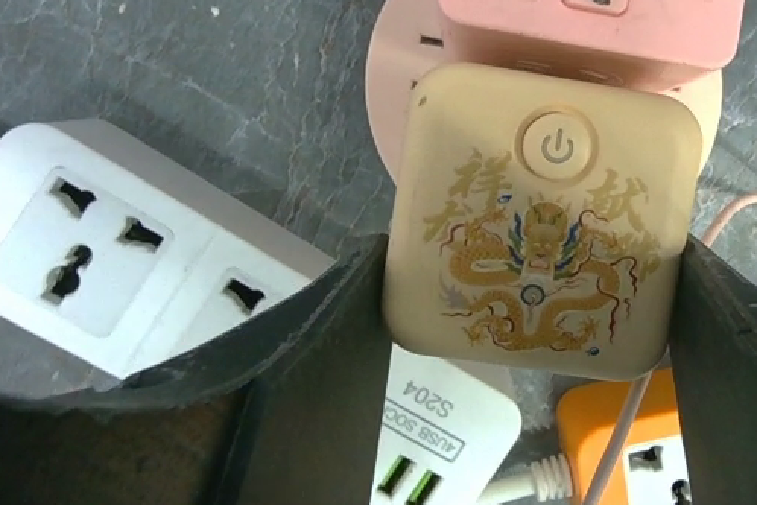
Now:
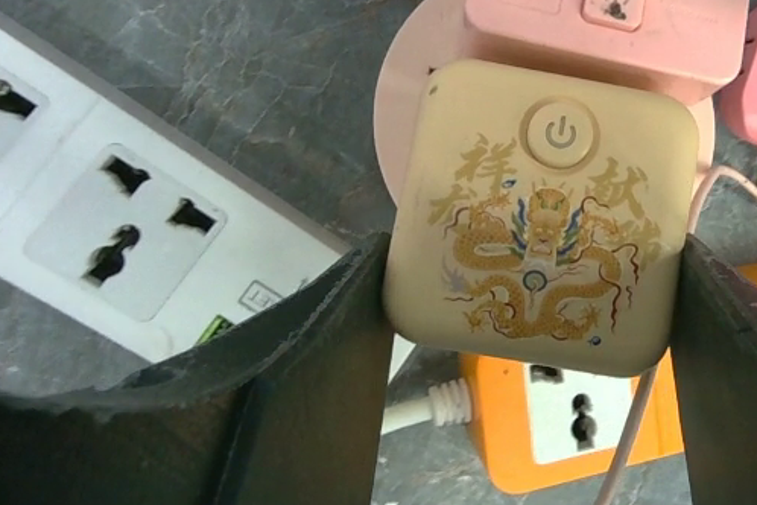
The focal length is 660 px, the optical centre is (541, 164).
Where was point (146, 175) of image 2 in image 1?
[261, 294]
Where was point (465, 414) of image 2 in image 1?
[566, 489]
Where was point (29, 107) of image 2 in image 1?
[158, 240]
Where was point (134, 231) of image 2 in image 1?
hidden
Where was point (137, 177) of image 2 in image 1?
[254, 296]
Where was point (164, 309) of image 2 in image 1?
hidden
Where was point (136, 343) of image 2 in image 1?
hidden
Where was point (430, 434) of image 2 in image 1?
out of view
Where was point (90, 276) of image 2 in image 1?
hidden
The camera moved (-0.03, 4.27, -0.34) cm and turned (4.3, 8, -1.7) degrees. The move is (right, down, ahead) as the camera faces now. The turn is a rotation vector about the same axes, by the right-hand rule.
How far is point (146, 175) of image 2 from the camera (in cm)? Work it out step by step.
Match in image 1: (261, 294)
Lens distortion: small
Corrected for the turn = (261, 294) rotated by (-4.3, -8, 1.7) degrees = (133, 348)
Shift in y = 348 - 175 = 173 px
Pixels from centre = 348 - 164 = 184 px
Depth = (focal length * move down - pixels from centre * move ahead) / shift = (660 * 4.27 - 184 * (-0.34)) / 173 = (2818.2 - (-62.56)) / 173 = 2880.76 / 173 = 16.7 cm
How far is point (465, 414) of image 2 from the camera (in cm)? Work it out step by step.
Match in image 1: (566, 489)
Lens distortion: small
Corrected for the turn = (566, 489) rotated by (-4.3, -8, 1.7) degrees = (462, 554)
Shift in y = 554 - 414 = 140 px
Pixels from centre = 554 - 164 = 390 px
Depth = (focal length * move down - pixels from centre * move ahead) / shift = (660 * 4.27 - 390 * (-0.34)) / 140 = (2818.2 - (-132.6)) / 140 = 2950.8 / 140 = 21.1 cm
